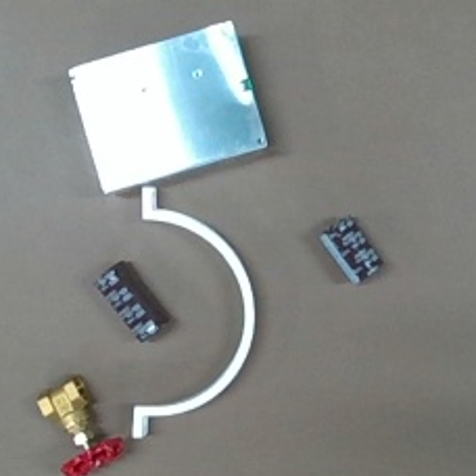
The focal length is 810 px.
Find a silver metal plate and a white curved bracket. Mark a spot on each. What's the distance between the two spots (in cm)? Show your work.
Silver metal plate: at (168, 107), depth ≈ 61.1 cm
White curved bracket: at (153, 213), depth ≈ 63.2 cm
Offset in the image plane ≈ 8.1 cm
Depth offset = 63.2 − 61.1 = 2.1 cm
Total distance = √(offset in the image plane² + depth offset²) = √(8.1² + 2.1²) = 8.4 cm
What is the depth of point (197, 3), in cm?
64.5
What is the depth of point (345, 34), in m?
0.642
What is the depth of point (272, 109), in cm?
64.6
